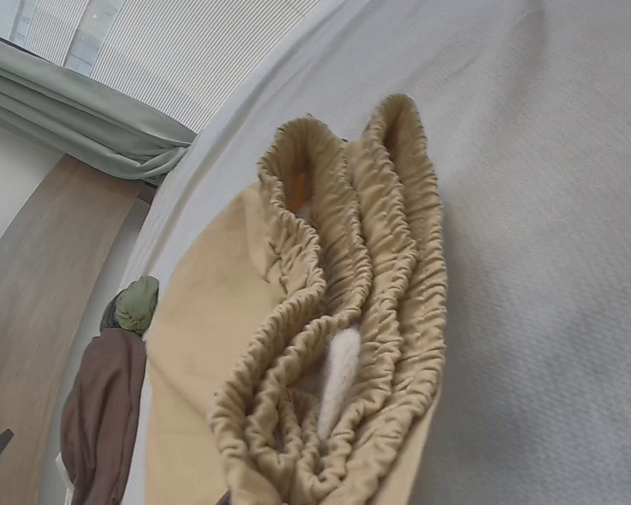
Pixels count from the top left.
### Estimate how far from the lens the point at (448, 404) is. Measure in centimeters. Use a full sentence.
The camera is separated from the point at (448, 404) by 8.1cm.

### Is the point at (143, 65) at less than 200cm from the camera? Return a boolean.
true

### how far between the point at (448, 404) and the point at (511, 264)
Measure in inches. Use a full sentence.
The Euclidean distance from the point at (448, 404) to the point at (511, 264) measures 2.0in.

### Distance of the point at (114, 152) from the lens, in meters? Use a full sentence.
The camera sees the point at (114, 152) at a depth of 1.070m.

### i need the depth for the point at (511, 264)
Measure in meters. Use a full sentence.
The point at (511, 264) has a depth from the camera of 0.088m.

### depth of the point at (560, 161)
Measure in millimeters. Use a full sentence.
The distance from the camera to the point at (560, 161) is 89mm.

